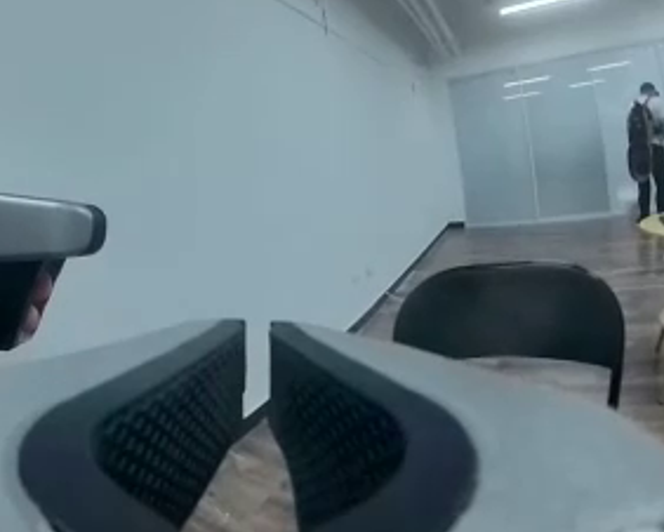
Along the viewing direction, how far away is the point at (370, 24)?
8.8ft.

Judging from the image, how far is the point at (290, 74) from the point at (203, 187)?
2.9ft.

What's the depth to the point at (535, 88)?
14.3ft.

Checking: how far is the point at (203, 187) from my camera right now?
4.1ft.

